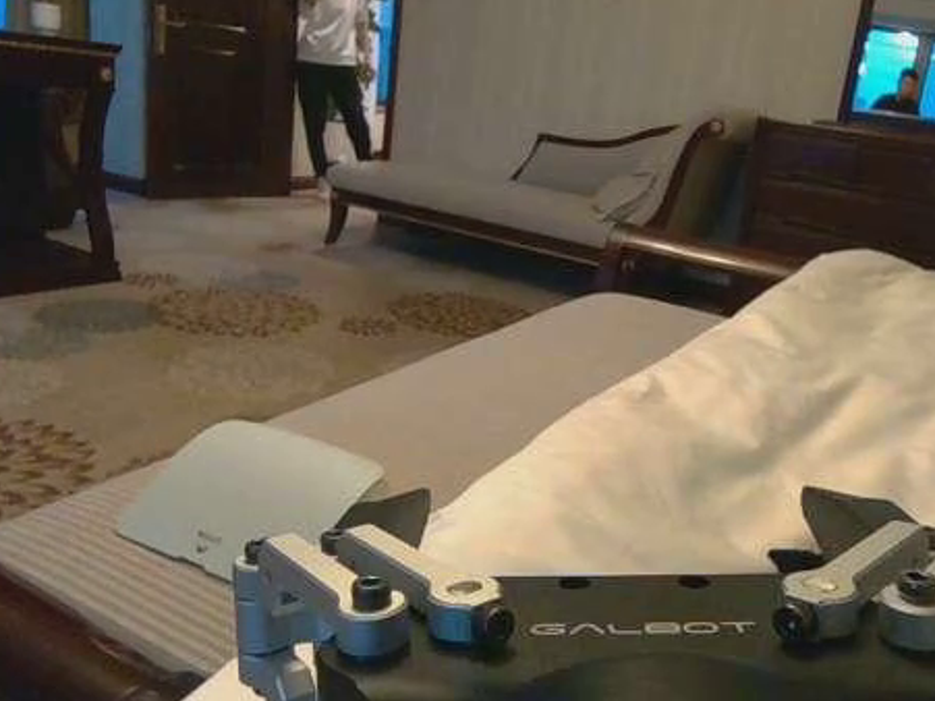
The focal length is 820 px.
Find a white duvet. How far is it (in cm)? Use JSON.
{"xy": [882, 378], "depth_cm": 84.4}
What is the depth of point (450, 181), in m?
3.583
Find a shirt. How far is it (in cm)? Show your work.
Location: (332, 25)
Edges: (299, 10), (365, 10)
Size in the image = 365 - 299 = 66 px
True size ≈ 38.4 cm
Depth = focal length * true size / size in the image = 820 * 38.4 / 66 = 477.1 cm
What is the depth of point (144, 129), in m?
4.186
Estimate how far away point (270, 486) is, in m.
0.720
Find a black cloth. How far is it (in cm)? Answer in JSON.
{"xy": [324, 83], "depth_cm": 470.6}
